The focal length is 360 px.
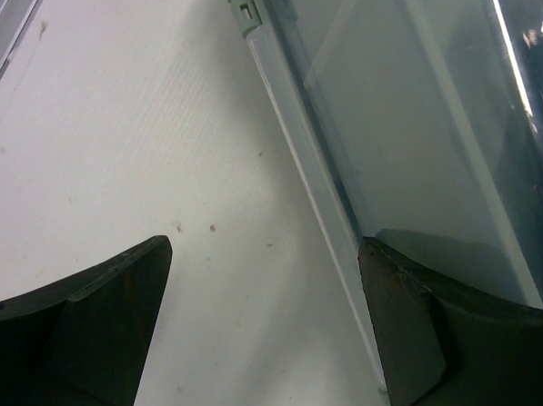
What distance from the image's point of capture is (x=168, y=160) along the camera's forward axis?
0.918 ft

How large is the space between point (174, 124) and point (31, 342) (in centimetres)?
23.2

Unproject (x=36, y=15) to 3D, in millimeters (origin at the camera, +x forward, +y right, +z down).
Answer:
(288, -187, -150)

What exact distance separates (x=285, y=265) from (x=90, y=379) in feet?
0.643

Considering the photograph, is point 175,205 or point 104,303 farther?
point 175,205

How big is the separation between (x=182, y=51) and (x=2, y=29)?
0.147m

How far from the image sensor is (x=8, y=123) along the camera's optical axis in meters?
0.281

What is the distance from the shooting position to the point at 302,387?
27.4 centimetres

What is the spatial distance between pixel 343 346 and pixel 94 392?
0.219 m

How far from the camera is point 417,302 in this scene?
90 mm

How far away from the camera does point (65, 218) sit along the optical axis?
0.276 metres

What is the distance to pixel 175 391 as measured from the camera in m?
0.272

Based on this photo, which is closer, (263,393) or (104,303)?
(104,303)

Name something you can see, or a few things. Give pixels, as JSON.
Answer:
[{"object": "box wall", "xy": [303, 146]}]

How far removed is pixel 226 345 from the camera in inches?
10.81

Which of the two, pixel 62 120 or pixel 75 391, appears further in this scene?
pixel 62 120

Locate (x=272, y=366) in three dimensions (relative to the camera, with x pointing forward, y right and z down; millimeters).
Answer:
(275, 0, 126)

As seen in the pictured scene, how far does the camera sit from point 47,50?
285mm
